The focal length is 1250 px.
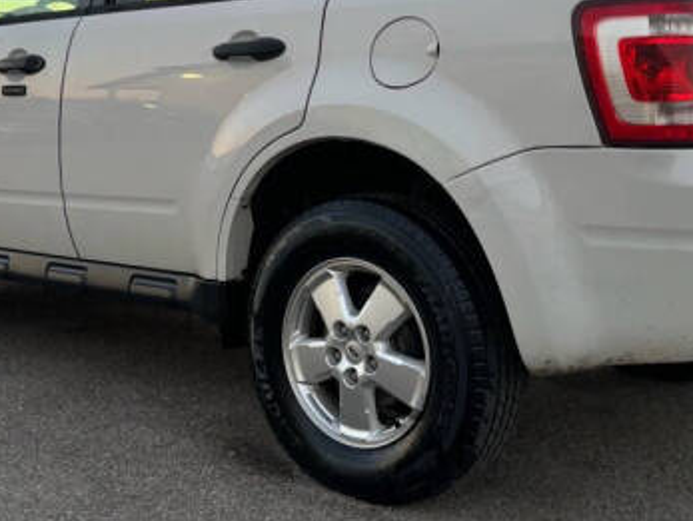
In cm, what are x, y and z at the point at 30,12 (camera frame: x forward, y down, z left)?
(439, -89, 113)

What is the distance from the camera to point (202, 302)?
3789 mm

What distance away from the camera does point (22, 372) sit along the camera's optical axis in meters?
4.69

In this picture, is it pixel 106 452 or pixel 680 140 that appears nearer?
pixel 680 140

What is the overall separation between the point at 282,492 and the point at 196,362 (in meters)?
1.50

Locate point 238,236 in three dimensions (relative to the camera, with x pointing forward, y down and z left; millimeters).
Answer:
(3692, -73, 321)

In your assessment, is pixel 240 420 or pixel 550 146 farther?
pixel 240 420

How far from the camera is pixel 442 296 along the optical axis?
3124 mm

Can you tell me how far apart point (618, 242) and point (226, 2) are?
1.45 meters

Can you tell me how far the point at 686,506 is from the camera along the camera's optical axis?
134 inches

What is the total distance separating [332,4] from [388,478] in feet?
4.17

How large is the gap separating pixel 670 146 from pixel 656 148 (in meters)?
0.03

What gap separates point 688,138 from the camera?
2853mm

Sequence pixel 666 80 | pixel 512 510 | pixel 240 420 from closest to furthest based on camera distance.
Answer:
1. pixel 666 80
2. pixel 512 510
3. pixel 240 420

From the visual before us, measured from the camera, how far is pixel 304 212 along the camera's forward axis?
140 inches

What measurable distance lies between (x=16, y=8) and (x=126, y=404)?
149 cm

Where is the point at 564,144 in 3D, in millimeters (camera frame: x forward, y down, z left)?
(2927, -273, -508)

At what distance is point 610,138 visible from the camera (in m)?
2.87

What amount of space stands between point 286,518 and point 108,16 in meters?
1.77

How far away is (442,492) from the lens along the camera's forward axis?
3.27 metres

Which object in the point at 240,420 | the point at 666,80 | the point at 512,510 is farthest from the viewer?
the point at 240,420

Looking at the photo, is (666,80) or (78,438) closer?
(666,80)

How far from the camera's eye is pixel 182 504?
3339 millimetres
